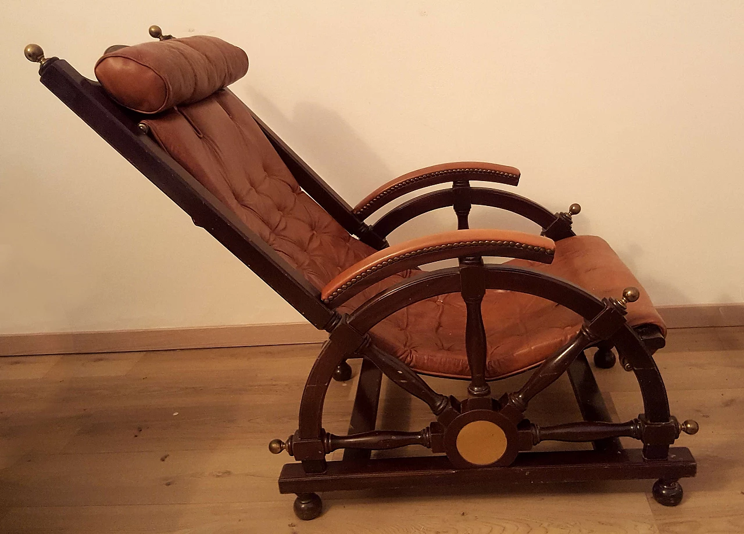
Tell me which of the reclining armchair near (395, 291) and pixel (700, 270) sits nearer to the lens.
Answer: reclining armchair near (395, 291)
Tell me which of pixel (205, 405) and the leather bolster cushion near (170, 71) sits nearer to the lens.
Answer: leather bolster cushion near (170, 71)
Tell me which of pixel (3, 100) and the yellow circular medallion sits nearer to the lens.
Answer: yellow circular medallion
Tell me which of the mahogany chair frame and pixel (374, 56) sits nearer to the lens.
Answer: mahogany chair frame
how far apart the leather bolster cushion near (170, 71) and the mahogany chair frame near (396, 371)
(in m) Just the number.
Answer: 0.75
